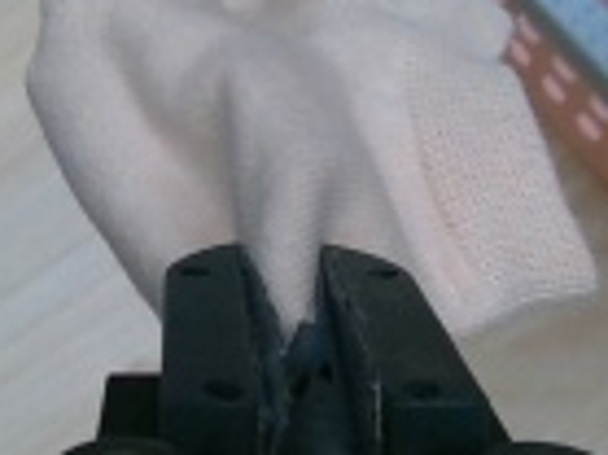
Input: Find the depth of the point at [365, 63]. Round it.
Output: 14 cm
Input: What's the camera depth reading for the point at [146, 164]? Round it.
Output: 13 cm
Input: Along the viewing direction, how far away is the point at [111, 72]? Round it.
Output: 14 cm
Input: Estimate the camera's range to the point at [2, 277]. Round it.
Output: 30 cm
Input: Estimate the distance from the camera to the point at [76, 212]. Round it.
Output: 31 cm
